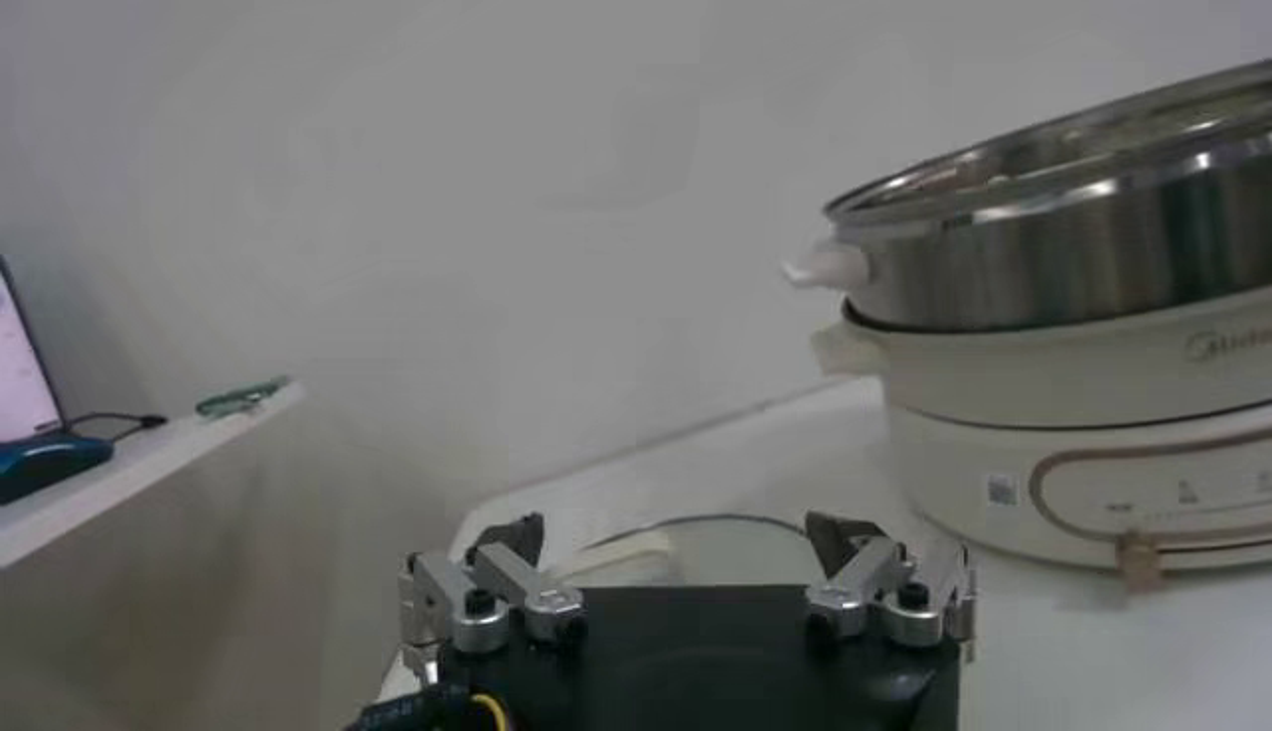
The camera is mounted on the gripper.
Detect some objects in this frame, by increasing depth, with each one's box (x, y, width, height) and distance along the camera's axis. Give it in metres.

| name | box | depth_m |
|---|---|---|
| stainless steel steamer pot | [787, 62, 485, 272] | 0.273 |
| blue computer mouse | [0, 431, 113, 74] | 0.457 |
| laptop screen | [0, 262, 62, 181] | 0.645 |

